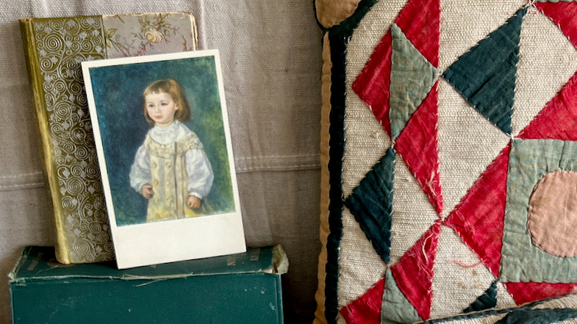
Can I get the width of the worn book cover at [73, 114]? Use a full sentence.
Edge to edge, the worn book cover at [73, 114] spans 0.121m.
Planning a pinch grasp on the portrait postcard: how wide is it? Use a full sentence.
A gripper closing on the portrait postcard needs an opening of about 0.096m.
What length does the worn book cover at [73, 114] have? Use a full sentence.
The true length of the worn book cover at [73, 114], not its pixel size, is 0.176m.
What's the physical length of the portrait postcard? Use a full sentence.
Lengthwise, the portrait postcard comes in at around 0.148m.
